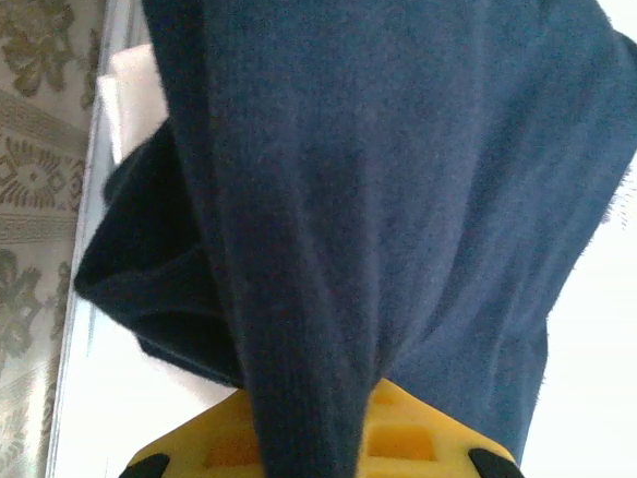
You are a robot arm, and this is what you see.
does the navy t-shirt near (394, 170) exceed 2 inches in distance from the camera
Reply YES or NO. YES
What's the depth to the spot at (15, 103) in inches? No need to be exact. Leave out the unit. 7
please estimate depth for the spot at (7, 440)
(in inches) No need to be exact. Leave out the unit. 8
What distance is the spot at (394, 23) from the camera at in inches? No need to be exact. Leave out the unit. 4
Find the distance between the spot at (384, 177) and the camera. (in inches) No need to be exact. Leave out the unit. 4
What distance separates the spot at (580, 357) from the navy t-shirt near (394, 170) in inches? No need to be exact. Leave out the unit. 9
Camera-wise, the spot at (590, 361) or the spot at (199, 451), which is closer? spot at (199, 451)
